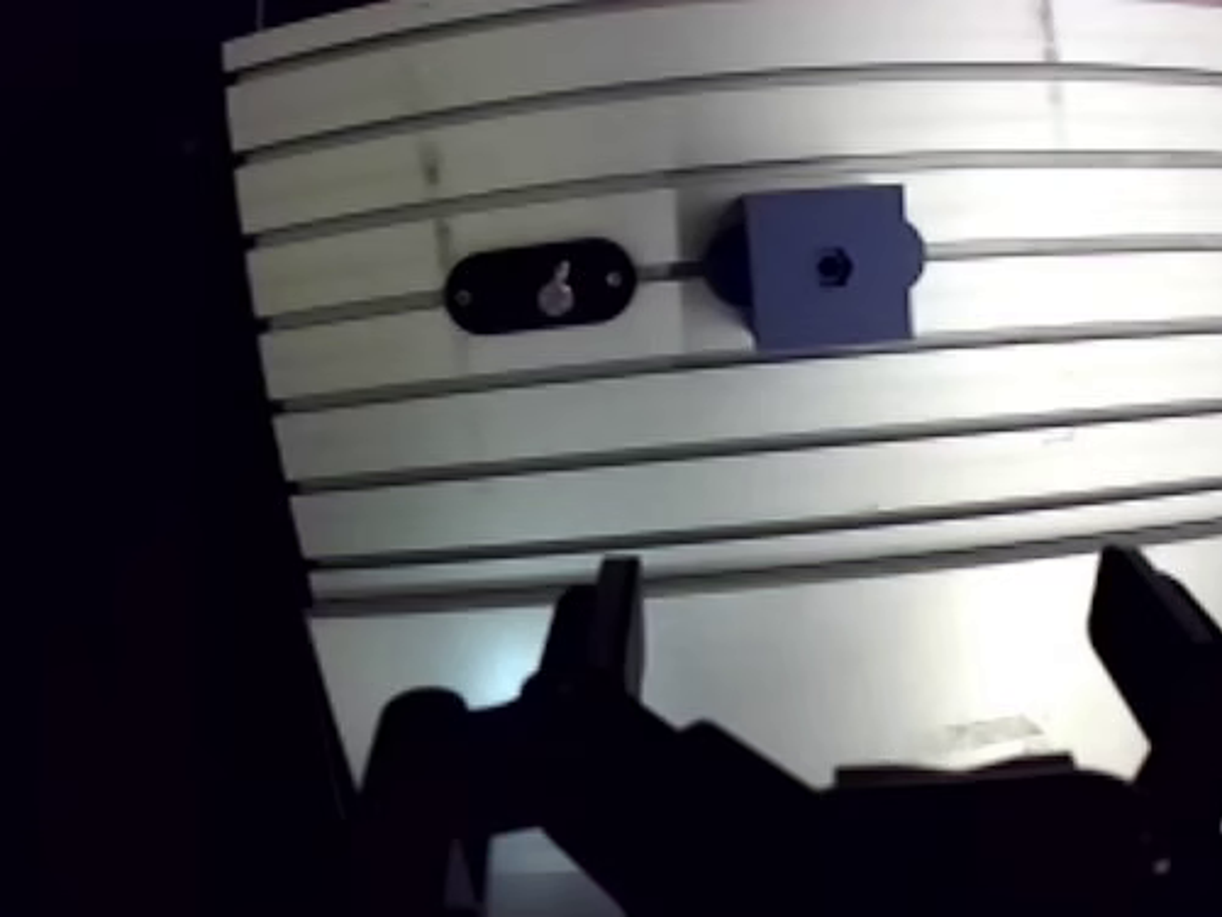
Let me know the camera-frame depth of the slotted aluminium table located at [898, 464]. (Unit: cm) 52.4 centimetres
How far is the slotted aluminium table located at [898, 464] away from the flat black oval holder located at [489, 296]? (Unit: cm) 24.5 centimetres
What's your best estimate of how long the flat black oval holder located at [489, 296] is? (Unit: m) 0.107 metres
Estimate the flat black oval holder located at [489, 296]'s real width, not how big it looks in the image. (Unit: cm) 4.5 centimetres
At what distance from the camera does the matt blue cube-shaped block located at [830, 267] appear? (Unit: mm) 434 millimetres
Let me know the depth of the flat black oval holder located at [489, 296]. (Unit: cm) 48.5 centimetres
